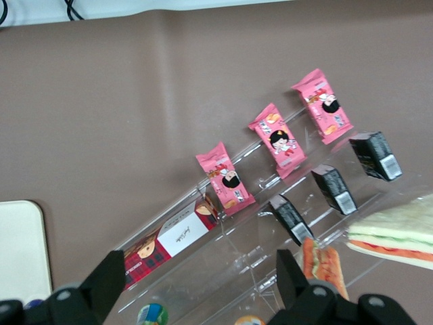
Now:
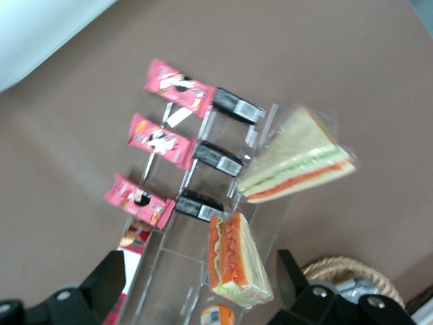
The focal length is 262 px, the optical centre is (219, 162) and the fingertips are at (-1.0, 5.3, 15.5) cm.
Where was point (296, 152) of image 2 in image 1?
out of view
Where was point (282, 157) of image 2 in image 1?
[430, 229]
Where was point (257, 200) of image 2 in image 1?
[359, 249]
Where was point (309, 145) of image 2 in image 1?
out of view
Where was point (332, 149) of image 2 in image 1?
out of view
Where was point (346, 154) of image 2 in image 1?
out of view
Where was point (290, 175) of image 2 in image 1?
[422, 249]
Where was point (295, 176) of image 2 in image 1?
[426, 253]
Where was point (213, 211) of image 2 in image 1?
[306, 233]
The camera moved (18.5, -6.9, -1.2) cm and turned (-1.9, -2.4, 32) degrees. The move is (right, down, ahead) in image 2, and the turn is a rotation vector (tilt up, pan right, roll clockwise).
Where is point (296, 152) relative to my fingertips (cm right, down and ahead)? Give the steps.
Same point in image 1: out of view, so can't triangulate
Depth by eye: about 29.9 cm
Right of the camera = (x - centre x) * depth / focal length = (296 - 219) * 29.9 / 262 = 8.8 cm
Down from the camera = (y - centre y) * depth / focal length = (152 - 162) * 29.9 / 262 = -1.1 cm
From the fingertips = (right, down, depth) - fingertips = (8.8, -1.1, 29.9) - (-1.0, 5.3, 15.5) = (9.8, -6.4, 14.4) cm
Between the fingers? no
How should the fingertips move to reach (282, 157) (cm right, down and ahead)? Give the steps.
Same point in image 1: (430, 229)
Lens distortion: small
Corrected for the turn = (430, 229) rotated by (1.9, 2.4, -32) degrees = (450, 94)
Parallax in x = 450 - 282 = 168 px
Pixels from centre = 450 - 219 = 231 px
Depth = (focal length * move right - pixels from centre * move ahead) / parallax = (262 * 18.5 - 231 * (-1.2)) / 168 = (4847 - (-277.2)) / 168 = 5124.2 / 168 = 30.5 cm
Right of the camera = (x - centre x) * depth / focal length = (282 - 219) * 30.5 / 262 = 7.3 cm
Down from the camera = (y - centre y) * depth / focal length = (157 - 162) * 30.5 / 262 = -0.6 cm
From the fingertips = (right, down, depth) - fingertips = (7.3, -0.6, 30.5) - (-1.0, 5.3, 15.5) = (8.3, -5.9, 15.0) cm
Between the fingers? no
